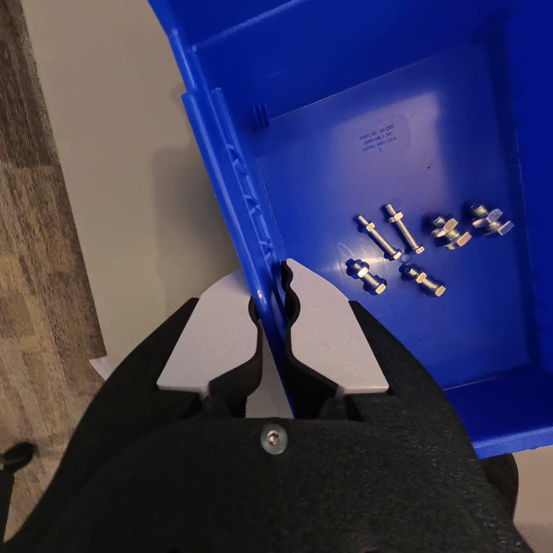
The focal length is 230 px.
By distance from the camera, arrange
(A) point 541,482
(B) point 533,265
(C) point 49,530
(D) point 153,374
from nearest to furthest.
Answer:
(C) point 49,530 → (D) point 153,374 → (B) point 533,265 → (A) point 541,482

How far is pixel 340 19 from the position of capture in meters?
0.11

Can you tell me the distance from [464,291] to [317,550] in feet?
0.71

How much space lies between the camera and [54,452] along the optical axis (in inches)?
46.48

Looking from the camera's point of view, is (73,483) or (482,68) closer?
(73,483)

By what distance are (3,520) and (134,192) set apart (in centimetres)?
151.3

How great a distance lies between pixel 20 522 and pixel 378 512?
2.31m

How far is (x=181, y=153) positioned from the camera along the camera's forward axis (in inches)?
7.11

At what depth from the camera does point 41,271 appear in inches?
38.69

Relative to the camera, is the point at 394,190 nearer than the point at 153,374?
No

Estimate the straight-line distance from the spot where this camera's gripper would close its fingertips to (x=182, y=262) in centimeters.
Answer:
9.6

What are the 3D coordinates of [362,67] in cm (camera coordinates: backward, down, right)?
(-14.8, -13.4, 5.5)

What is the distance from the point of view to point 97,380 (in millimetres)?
1079

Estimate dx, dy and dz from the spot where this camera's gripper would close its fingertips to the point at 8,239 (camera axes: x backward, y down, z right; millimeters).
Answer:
(-817, -144, -1111)

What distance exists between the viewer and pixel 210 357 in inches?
2.80

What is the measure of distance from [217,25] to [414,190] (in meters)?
0.16

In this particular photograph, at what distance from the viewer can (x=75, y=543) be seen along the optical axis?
0.04 metres

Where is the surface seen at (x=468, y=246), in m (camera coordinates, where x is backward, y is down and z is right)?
(-0.184, -0.023, 0.152)

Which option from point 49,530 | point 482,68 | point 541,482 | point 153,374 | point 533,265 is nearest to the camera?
point 49,530

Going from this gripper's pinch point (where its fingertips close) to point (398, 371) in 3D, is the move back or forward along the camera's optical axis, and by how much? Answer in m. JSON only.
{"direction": "back", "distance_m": 0.076}

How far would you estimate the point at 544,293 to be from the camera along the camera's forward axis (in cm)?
17.9

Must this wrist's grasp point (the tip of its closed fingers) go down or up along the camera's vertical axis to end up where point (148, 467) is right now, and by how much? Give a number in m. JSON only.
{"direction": "down", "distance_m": 0.045}

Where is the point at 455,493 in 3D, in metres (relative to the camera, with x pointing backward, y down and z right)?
(-0.043, 0.040, 0.033)

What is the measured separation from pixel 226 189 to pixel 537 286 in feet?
0.81

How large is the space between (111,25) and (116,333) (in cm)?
23.8

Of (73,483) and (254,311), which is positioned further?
(254,311)

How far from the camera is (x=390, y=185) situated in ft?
0.58
